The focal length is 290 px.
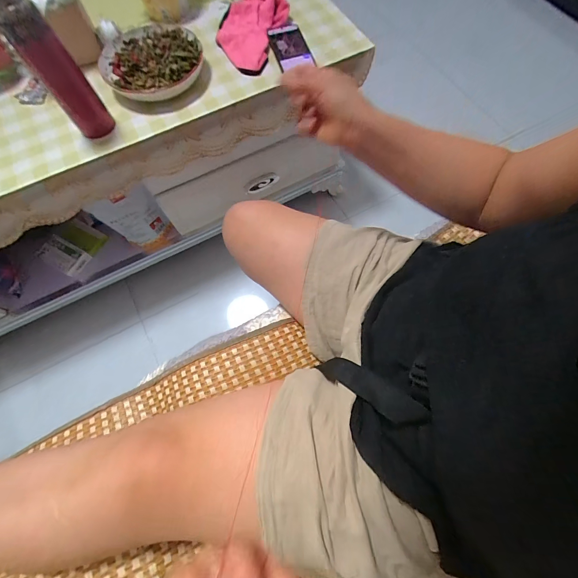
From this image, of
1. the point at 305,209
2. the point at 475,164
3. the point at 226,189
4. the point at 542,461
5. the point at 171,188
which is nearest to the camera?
the point at 542,461

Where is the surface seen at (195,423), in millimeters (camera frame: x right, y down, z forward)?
(-121, 173, 375)

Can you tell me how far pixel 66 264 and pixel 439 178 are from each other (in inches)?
37.69

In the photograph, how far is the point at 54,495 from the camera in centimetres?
34.1

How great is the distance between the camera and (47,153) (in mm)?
566

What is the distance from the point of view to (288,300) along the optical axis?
1.730ft

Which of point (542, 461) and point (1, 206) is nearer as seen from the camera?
point (542, 461)

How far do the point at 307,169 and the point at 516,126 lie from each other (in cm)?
77.1

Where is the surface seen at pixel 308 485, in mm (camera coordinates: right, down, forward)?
(22, 219, 321)

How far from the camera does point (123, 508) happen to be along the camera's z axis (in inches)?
12.82

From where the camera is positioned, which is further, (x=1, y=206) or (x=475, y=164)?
(x=1, y=206)

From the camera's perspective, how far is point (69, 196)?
23.51 inches

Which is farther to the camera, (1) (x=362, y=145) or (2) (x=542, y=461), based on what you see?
(1) (x=362, y=145)

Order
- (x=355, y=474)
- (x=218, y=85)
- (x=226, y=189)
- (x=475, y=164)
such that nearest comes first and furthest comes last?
(x=355, y=474) < (x=475, y=164) < (x=218, y=85) < (x=226, y=189)

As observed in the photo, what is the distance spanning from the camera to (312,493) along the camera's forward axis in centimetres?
32.1

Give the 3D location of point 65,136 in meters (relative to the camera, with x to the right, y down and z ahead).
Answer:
(-0.443, -0.302, 0.576)

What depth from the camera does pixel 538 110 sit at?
92.1 cm

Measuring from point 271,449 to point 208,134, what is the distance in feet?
2.03

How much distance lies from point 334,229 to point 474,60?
786 millimetres

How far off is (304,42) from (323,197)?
498 millimetres

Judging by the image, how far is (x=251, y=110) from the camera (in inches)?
25.57

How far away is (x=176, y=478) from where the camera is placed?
33.8 centimetres

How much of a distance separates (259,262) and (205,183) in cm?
39.9
